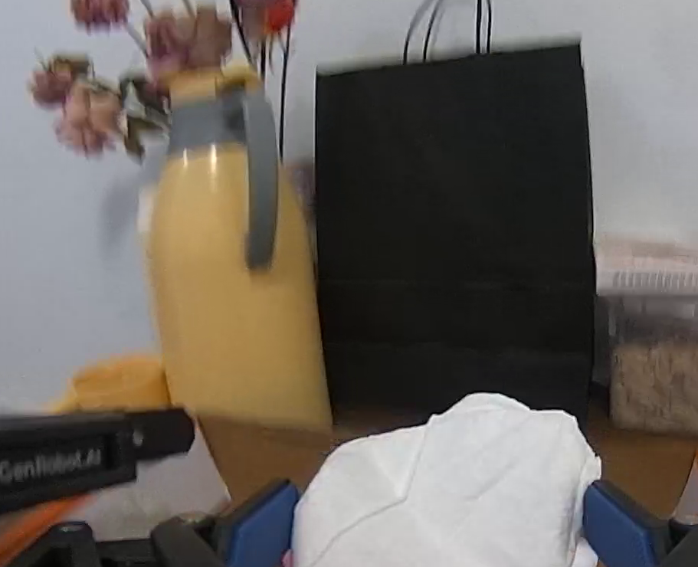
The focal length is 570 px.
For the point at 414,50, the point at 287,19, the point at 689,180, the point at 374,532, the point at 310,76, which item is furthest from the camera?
the point at 310,76

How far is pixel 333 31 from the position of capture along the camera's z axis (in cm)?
61.2

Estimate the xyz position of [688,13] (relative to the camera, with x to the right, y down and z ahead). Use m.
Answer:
(0.318, -0.283, 0.447)

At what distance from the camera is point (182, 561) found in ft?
0.249

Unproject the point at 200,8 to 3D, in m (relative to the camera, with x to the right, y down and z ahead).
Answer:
(-0.140, -0.246, 0.458)

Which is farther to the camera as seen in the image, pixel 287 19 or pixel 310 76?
pixel 310 76

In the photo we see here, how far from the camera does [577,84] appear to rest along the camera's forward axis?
0.405 meters

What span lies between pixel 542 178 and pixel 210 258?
10.53 inches

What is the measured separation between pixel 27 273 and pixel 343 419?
76.9cm

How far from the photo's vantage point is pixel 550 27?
1.684 feet

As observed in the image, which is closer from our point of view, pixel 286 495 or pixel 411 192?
pixel 286 495

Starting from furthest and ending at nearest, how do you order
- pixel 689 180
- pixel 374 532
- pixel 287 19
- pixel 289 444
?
pixel 689 180, pixel 287 19, pixel 289 444, pixel 374 532

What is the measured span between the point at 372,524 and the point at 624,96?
1.719ft

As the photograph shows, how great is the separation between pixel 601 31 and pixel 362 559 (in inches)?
21.76

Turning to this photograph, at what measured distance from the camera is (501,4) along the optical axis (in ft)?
1.736

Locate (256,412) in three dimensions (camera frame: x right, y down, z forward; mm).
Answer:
(-75, 100, 442)

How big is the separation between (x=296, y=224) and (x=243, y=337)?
0.100 meters

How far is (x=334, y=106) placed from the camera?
1.722 ft

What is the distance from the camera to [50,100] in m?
0.605

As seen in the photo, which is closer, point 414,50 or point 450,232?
point 450,232

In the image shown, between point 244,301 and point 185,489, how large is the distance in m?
0.145

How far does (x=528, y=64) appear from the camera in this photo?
427 millimetres

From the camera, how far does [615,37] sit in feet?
1.597
